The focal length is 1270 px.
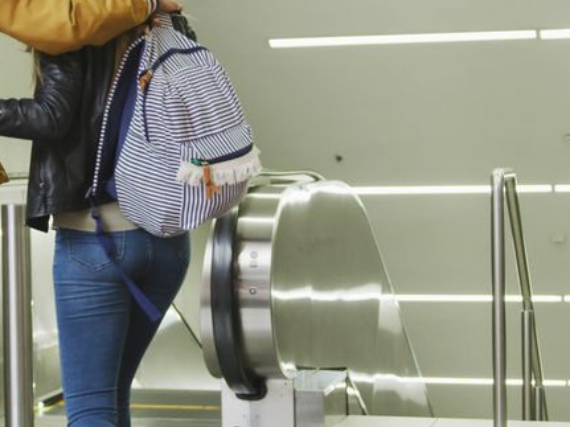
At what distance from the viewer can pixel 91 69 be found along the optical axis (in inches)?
103

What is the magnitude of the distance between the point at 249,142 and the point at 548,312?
7.72 metres

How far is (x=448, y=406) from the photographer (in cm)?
1100

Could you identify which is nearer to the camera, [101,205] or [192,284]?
[101,205]

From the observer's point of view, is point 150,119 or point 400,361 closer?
point 150,119

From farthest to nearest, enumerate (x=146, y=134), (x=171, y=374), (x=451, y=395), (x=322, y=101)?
1. (x=451, y=395)
2. (x=322, y=101)
3. (x=171, y=374)
4. (x=146, y=134)

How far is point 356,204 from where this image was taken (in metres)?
6.37

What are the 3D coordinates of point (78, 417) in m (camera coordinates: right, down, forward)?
(-0.43, 0.42, 2.68)

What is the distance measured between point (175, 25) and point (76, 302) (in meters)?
0.62

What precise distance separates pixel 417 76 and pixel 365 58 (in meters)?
0.36

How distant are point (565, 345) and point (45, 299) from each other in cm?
542

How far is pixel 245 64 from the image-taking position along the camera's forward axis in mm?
8351

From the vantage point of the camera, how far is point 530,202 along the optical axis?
9103 millimetres

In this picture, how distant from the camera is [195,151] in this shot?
2619 mm

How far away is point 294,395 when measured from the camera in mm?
4923

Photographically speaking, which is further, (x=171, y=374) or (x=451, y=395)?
(x=451, y=395)

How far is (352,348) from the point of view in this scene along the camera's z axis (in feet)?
19.8

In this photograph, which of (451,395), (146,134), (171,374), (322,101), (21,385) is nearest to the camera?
(146,134)

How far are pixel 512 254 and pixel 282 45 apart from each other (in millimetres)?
2602

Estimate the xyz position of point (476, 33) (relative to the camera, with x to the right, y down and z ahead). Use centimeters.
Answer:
(119, -112, 786)

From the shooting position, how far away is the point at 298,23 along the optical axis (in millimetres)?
7952

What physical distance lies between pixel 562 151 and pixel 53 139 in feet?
21.3

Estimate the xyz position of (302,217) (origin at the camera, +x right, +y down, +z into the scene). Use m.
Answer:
(0.07, 0.02, 5.30)
